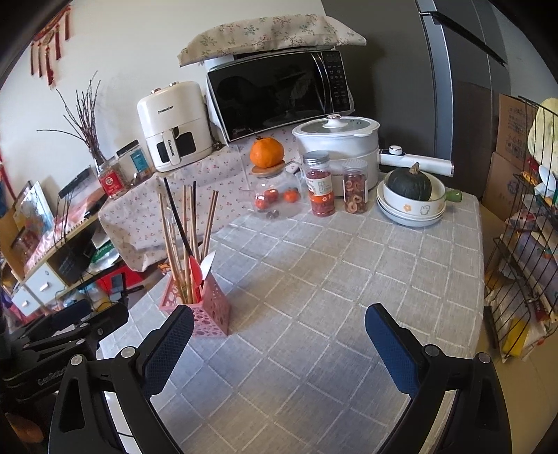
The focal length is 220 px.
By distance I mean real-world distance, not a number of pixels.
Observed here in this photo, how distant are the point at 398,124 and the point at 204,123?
2.362 ft

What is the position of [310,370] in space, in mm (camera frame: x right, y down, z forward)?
(42, 173, 260)

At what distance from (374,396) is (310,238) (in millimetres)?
331

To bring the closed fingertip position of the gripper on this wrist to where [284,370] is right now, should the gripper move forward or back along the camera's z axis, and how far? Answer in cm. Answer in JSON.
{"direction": "forward", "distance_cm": 13.9}

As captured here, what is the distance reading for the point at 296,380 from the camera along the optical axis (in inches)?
9.97

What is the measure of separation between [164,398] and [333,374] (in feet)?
0.904

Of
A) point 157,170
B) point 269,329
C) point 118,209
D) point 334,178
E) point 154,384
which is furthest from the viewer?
point 157,170

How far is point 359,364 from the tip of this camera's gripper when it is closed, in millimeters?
204

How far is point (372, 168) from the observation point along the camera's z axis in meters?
0.488

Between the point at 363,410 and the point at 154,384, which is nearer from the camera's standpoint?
the point at 154,384

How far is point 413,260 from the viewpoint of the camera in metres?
0.348

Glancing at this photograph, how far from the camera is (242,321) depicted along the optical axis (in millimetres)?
346

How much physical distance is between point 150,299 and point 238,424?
0.345m

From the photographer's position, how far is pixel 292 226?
1.656ft

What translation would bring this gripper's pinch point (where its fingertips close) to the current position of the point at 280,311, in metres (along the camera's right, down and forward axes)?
(-0.002, 0.072, 0.215)

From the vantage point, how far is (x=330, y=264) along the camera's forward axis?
1.292 ft

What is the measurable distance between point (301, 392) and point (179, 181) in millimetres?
690

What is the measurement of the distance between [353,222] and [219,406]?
445mm

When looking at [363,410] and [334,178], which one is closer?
[363,410]

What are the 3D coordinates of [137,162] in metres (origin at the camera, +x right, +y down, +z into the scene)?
(-0.498, -0.290, 0.590)

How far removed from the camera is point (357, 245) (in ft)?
1.354

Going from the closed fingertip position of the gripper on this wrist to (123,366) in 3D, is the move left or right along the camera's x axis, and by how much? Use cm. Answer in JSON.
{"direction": "left", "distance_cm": 6.2}

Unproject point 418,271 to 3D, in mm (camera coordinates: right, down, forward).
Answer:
(249, 47, 329)

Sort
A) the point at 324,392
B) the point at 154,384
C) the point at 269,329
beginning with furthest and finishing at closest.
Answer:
the point at 269,329, the point at 324,392, the point at 154,384

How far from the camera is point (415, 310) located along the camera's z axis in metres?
0.281

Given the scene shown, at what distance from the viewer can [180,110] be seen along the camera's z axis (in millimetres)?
530

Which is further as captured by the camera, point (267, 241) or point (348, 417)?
point (267, 241)
